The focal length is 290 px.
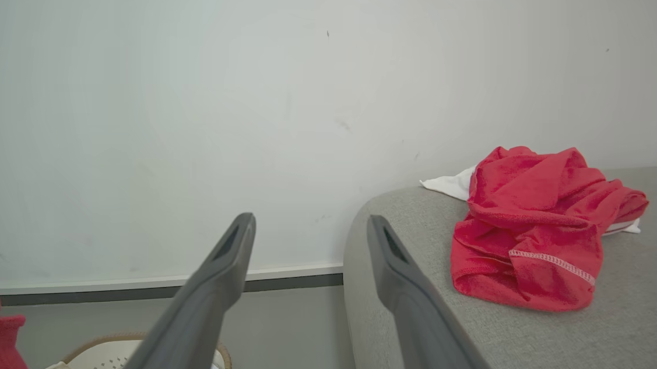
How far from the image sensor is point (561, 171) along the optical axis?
1.011ft

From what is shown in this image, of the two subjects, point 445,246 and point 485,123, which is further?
point 485,123

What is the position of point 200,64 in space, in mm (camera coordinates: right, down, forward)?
(-239, -223, 523)

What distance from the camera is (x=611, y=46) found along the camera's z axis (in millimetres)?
564

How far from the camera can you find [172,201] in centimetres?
62.4

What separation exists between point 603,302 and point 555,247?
0.056m

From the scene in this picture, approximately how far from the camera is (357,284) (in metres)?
0.400

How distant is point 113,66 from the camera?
1.671ft

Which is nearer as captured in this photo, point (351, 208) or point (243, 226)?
point (243, 226)

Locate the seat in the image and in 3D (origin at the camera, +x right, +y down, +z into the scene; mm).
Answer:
(583,344), at (194, 121, 204)

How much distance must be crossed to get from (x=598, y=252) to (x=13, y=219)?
1060 mm

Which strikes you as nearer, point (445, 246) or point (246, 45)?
point (445, 246)

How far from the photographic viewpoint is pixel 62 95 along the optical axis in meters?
0.518

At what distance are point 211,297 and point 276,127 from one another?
0.536 metres

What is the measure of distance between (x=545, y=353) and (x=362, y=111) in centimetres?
47.6

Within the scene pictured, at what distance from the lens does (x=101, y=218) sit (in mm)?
626

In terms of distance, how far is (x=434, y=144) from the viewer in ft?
2.036

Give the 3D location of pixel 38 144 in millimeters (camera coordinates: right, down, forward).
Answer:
(-615, -88, 549)
